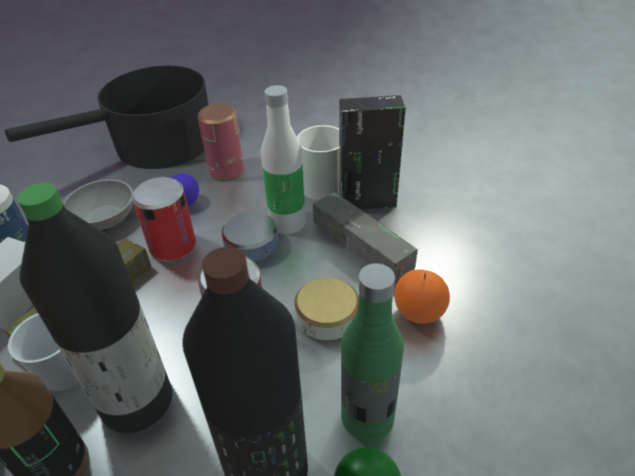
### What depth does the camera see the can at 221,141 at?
0.894m.

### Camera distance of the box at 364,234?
0.778m.

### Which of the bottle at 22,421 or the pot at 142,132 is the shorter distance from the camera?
The bottle.

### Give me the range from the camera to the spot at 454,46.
1.337m.

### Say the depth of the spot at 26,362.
0.579m.

